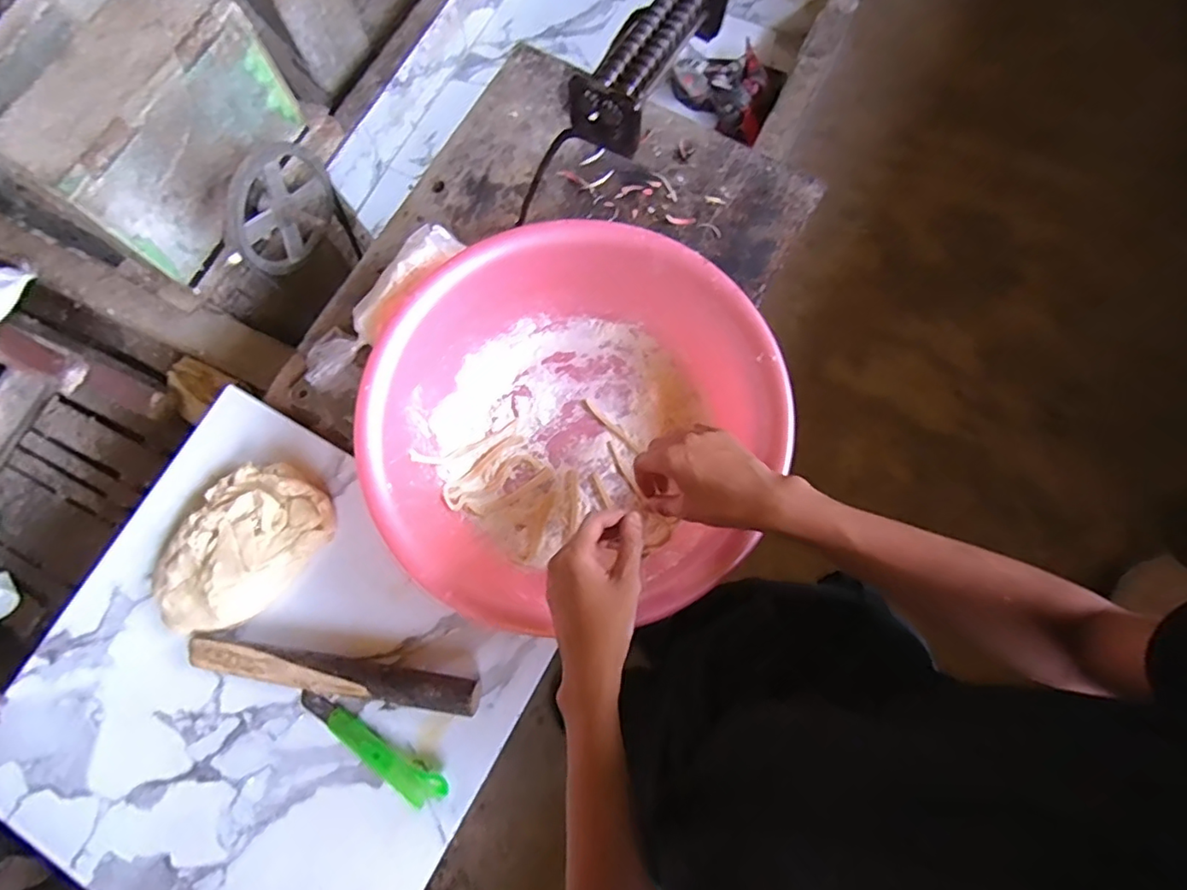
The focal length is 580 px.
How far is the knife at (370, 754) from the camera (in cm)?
58.1
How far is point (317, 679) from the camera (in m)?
0.570
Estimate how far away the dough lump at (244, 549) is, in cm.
61.1
